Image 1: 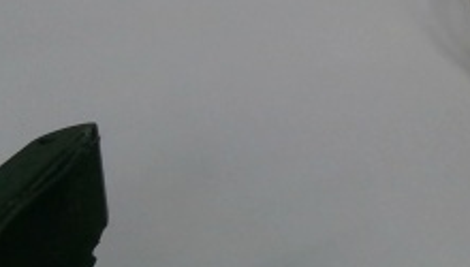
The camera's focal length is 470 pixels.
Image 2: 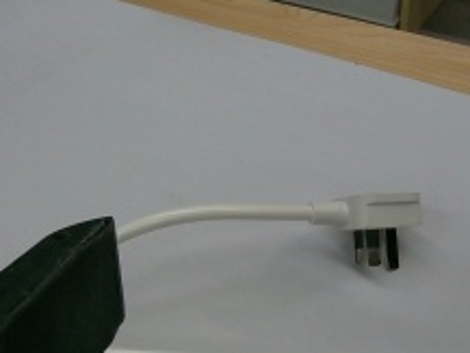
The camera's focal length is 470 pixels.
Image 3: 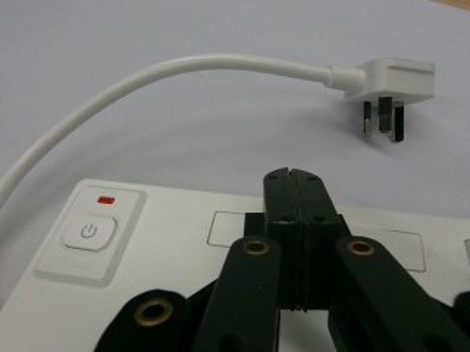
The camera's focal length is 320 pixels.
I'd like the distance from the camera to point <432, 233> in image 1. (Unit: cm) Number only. 19.9
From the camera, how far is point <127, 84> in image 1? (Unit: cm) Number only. 25.7
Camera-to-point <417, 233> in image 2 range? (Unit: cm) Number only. 23.6
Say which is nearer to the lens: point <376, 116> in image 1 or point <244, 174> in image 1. point <244, 174> in image 1
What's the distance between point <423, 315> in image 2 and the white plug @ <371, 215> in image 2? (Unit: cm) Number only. 5.2
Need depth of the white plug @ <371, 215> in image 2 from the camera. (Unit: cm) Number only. 20.7
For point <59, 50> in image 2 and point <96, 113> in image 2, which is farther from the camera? point <59, 50> in image 2
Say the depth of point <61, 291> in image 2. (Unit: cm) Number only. 7.4
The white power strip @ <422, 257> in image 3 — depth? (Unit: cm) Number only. 10.1
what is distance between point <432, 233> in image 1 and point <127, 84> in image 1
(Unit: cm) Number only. 17.2
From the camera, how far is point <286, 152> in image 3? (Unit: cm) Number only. 16.5
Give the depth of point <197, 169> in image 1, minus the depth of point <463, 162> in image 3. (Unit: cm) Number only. 6.9
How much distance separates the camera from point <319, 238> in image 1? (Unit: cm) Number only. 19.5
